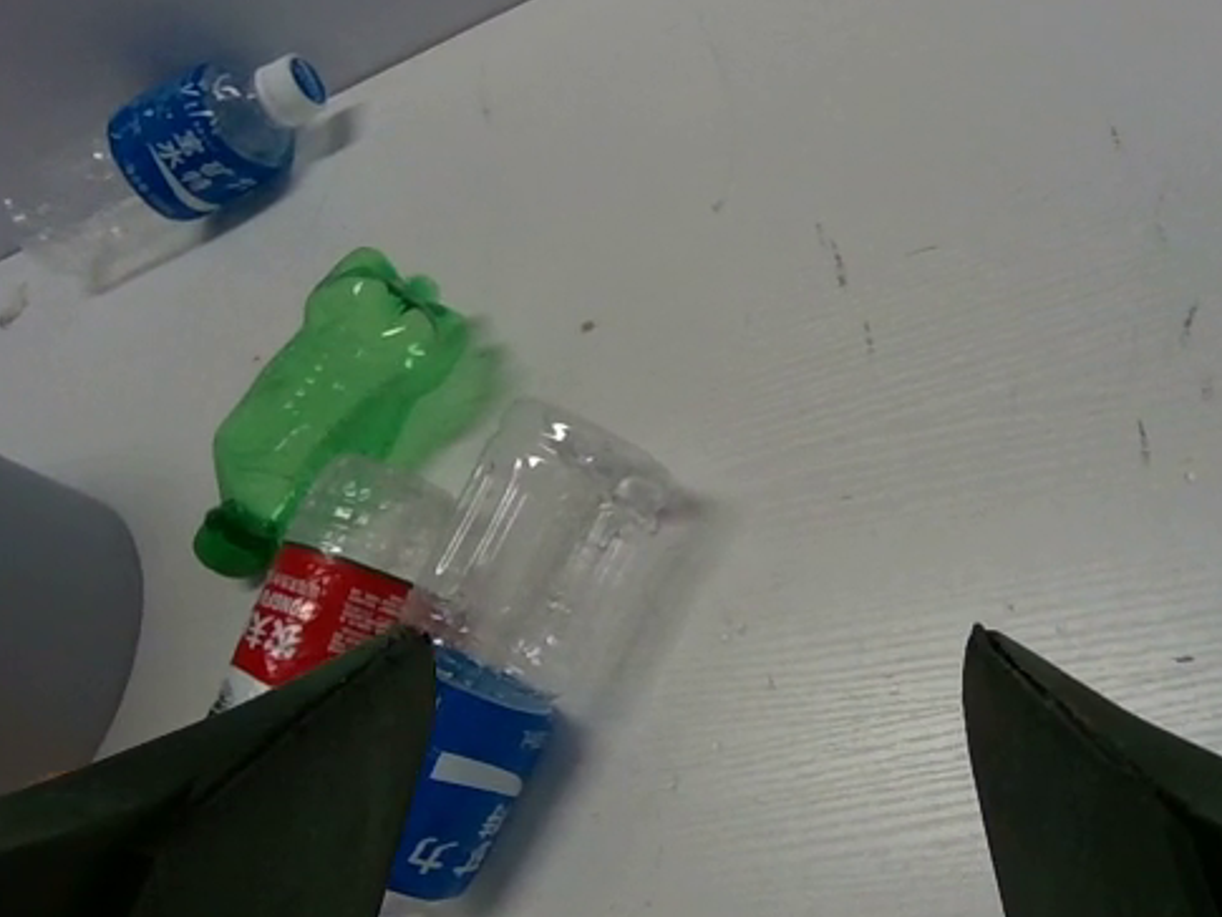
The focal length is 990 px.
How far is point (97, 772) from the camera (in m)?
0.090
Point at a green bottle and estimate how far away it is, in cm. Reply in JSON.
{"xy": [381, 376], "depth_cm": 40.2}
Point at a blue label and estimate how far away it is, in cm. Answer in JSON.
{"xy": [490, 741], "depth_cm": 31.5}
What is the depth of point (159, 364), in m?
0.546
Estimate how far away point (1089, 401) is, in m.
0.314
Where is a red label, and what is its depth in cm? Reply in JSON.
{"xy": [321, 605], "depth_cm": 34.7}
